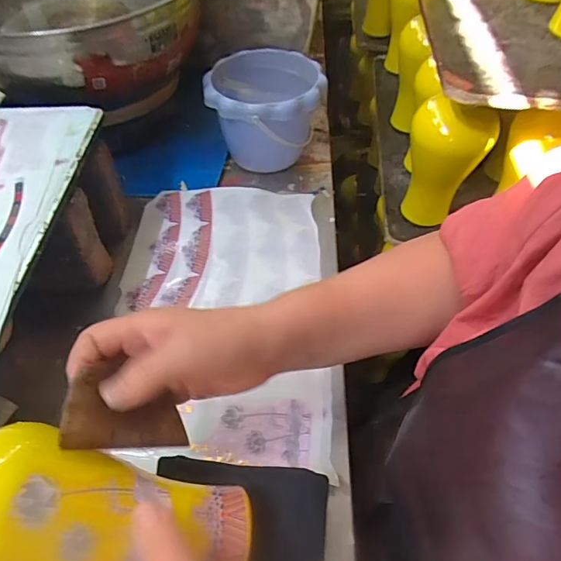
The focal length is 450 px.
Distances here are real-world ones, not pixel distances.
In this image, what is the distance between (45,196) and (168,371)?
26.4 centimetres

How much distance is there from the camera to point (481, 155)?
60.5 cm

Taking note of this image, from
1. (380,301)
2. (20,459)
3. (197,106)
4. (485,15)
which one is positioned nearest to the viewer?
(20,459)

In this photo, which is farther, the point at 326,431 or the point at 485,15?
the point at 485,15

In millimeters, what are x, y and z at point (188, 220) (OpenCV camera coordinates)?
(-121, -76, 588)

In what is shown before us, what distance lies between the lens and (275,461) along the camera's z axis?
387 millimetres

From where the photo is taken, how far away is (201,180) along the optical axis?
658mm

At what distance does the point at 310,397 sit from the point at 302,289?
14.1 centimetres

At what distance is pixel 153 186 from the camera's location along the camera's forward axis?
636 mm

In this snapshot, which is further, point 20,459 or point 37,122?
point 37,122

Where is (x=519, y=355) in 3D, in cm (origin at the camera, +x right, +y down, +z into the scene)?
(11.9, 3.8, 22.5)

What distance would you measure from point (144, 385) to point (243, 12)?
0.738m

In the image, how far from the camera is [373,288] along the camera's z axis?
1.146 ft

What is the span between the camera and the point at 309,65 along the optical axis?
635mm

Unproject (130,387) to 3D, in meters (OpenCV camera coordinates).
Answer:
(-0.088, 0.063, 0.252)

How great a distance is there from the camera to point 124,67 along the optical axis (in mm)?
545

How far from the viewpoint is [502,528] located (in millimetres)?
197

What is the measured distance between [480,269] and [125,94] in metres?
0.488

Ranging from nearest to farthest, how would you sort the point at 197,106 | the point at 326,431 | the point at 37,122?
the point at 326,431
the point at 37,122
the point at 197,106

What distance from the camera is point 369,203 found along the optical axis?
1.160 meters

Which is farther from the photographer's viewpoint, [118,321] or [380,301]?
[380,301]

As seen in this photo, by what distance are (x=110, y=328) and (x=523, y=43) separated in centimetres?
59.1

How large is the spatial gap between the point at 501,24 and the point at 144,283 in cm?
56.1
